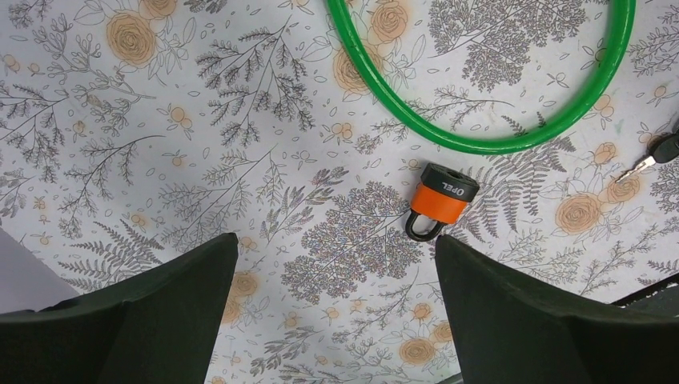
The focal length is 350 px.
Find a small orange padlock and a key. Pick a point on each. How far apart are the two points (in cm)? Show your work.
Small orange padlock: at (446, 190), depth ≈ 28.1 cm
Key: at (663, 152), depth ≈ 28.0 cm
Gap across the image ≈ 18.1 cm
Depth gap = 28.1 − 28.0 = 0.1 cm
Distance = √(gap across the image² + depth gap²) = √(18.1² + 0.1²) = 18.1 cm
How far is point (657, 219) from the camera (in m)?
0.308
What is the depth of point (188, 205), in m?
0.324
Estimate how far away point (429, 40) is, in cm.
26.3
